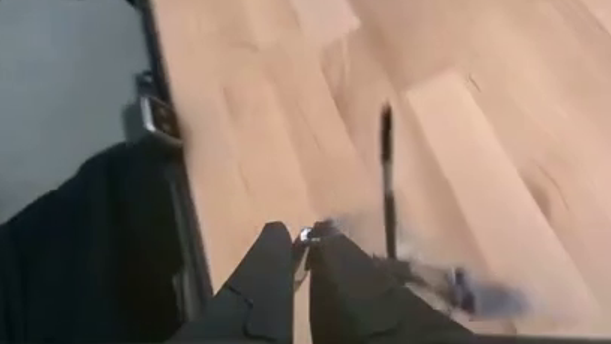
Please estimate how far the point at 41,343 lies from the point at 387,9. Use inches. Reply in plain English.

Straight-line distance, the point at 41,343 to the point at 387,9: 20.5 inches.

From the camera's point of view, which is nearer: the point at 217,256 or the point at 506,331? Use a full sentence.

In the comparison between the point at 217,256 and the point at 506,331, the closer to the camera is the point at 506,331.

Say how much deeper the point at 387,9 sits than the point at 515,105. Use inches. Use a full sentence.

The additional distance from the camera to the point at 387,9, beyond the point at 515,105, is 2.7 inches.

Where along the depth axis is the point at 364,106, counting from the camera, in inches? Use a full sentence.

The range from the camera to the point at 364,106 is 15.8 inches.

